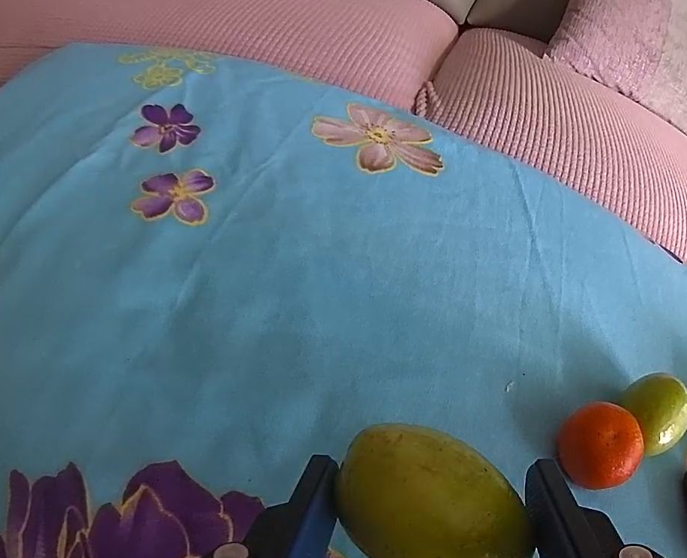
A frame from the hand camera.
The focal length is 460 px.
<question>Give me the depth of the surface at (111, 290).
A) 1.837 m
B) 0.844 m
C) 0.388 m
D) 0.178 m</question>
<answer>D</answer>
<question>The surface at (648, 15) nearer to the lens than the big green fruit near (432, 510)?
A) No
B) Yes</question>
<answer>A</answer>
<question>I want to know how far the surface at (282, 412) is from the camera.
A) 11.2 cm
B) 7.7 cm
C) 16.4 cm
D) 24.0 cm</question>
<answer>C</answer>
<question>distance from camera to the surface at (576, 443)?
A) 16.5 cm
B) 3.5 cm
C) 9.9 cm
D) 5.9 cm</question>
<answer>A</answer>
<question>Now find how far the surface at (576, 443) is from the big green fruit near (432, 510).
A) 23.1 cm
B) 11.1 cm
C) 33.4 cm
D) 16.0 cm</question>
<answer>B</answer>
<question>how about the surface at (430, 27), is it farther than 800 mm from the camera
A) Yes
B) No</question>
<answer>B</answer>
